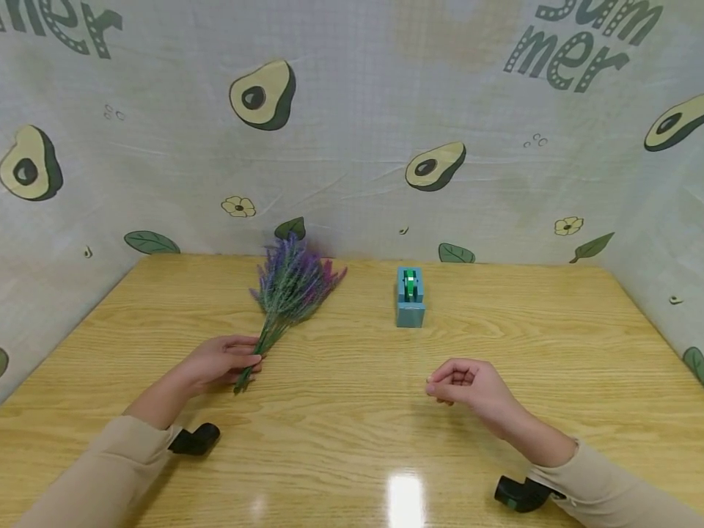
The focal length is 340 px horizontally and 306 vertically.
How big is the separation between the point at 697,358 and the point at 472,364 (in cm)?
40.3

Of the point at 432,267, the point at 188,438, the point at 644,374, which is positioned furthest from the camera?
the point at 432,267

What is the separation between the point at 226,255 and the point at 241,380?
356 mm

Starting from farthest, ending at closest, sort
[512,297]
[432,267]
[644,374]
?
[432,267] → [512,297] → [644,374]

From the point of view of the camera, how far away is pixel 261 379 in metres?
0.509

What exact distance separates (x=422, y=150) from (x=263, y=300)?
1.236 feet

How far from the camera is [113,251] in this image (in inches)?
27.13

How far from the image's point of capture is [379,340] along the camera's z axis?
55.6 centimetres

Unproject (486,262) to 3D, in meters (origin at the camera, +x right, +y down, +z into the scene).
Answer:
(0.298, -0.004, 0.712)

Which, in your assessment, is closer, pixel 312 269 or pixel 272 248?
pixel 312 269

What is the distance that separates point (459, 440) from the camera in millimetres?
422

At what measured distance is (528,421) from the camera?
0.328 meters

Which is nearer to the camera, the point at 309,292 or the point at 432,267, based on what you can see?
the point at 309,292

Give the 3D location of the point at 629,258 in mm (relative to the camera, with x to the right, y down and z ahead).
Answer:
(560, -12, 612)

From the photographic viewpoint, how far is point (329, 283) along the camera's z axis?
0.648 metres

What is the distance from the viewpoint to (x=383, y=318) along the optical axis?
1.934 ft

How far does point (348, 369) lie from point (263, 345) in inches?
5.43

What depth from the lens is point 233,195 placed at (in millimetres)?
624

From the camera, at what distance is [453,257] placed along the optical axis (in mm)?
705

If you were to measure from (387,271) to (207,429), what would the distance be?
423 millimetres

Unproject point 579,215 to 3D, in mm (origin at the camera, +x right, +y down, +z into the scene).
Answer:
(430, -103, 585)

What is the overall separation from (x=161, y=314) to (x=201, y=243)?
0.179 meters
